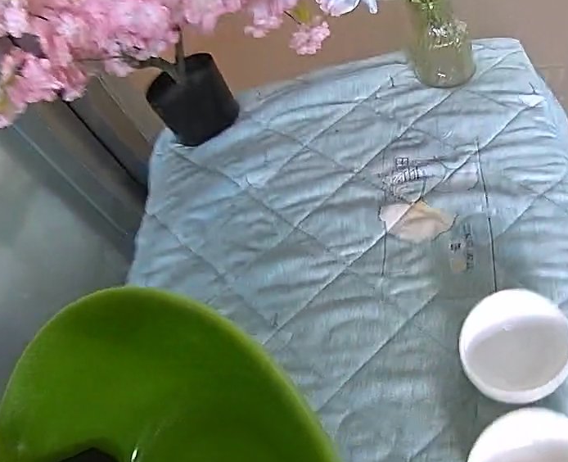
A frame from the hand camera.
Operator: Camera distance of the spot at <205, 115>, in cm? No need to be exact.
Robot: 78
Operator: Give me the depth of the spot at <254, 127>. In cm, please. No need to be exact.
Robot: 76
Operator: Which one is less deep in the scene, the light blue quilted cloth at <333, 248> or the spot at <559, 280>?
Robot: spot at <559, 280>
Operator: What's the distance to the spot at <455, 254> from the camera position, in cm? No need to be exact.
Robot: 50
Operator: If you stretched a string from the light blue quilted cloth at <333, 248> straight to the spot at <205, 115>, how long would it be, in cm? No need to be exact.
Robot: 35
